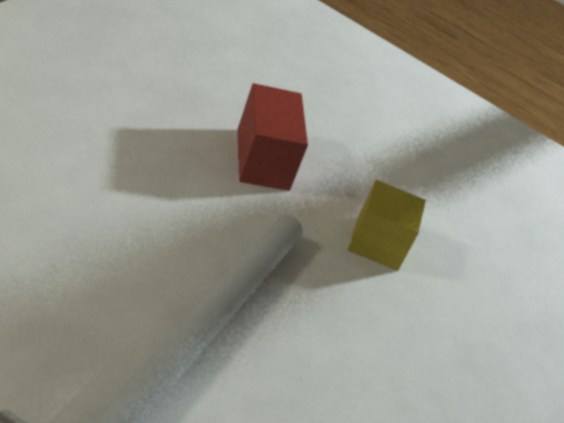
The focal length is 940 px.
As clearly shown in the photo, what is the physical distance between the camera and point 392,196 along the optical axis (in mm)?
791

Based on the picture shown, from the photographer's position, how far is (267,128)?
2.609 ft

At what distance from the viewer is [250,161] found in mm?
805

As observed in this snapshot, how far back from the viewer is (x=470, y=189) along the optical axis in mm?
912

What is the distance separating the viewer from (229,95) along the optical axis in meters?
0.91

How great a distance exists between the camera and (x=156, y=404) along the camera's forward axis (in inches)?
24.22
